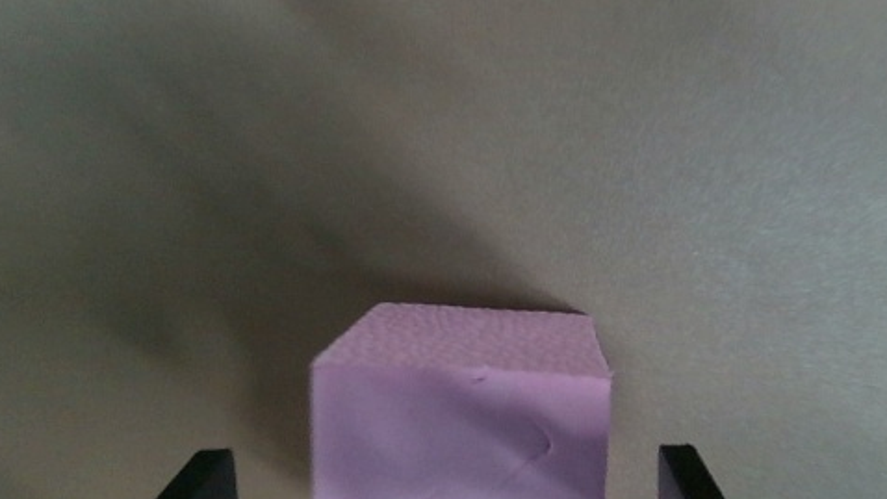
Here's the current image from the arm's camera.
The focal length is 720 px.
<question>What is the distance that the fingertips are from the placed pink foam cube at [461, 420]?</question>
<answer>2.8 centimetres.</answer>
